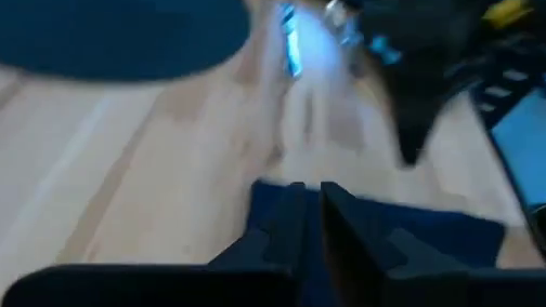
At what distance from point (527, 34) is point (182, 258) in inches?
10.75

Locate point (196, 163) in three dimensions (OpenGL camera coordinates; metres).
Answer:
(-0.069, -0.009, -0.322)

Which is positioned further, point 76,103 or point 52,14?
point 52,14

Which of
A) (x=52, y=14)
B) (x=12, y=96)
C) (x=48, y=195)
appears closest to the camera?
(x=48, y=195)

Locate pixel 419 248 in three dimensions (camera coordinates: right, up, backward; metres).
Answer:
(0.028, -0.018, -0.066)

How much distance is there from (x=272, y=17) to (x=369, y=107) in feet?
0.74

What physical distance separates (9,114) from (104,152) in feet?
0.30

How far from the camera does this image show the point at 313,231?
0.30m

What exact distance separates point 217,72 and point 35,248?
26.0 cm

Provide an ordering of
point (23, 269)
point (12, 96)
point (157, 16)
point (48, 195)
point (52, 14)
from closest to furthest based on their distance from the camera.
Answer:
point (23, 269), point (48, 195), point (12, 96), point (52, 14), point (157, 16)

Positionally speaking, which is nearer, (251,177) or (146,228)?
(146,228)

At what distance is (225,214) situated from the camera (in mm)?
292

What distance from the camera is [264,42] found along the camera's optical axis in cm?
49.5

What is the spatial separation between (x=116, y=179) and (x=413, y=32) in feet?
0.81

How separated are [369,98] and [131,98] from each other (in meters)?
0.29

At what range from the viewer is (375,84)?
1.600 ft

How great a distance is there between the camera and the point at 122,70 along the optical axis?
382mm

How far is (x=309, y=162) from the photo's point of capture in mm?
356

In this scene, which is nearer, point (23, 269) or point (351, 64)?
point (23, 269)

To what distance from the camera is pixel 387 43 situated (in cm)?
18.0

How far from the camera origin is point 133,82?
373 millimetres

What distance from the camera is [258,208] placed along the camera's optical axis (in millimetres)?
302

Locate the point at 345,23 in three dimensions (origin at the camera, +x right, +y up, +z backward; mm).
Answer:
(125, 227, -598)
